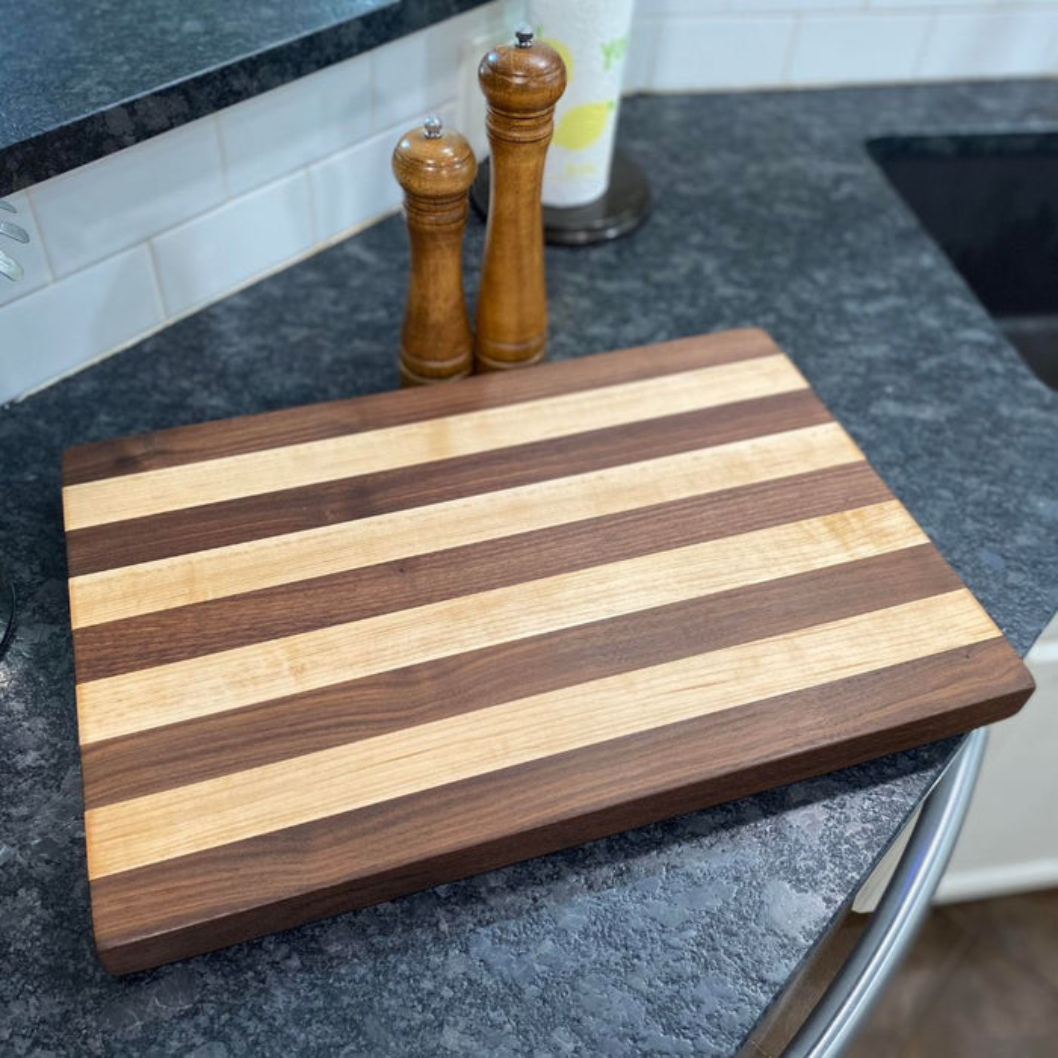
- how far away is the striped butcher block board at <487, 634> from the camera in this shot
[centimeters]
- Looks like 104.2 centimeters.
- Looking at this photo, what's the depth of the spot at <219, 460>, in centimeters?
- Its depth is about 112.8 centimeters.
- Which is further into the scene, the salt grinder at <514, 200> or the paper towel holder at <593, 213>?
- The paper towel holder is the farther one.
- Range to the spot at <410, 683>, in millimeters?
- The camera is 1014 millimeters from the spot at <410, 683>.
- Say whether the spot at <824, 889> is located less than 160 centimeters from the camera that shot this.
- Yes.
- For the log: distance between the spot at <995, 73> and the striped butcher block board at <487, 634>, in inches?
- Estimated: 39.0 inches.
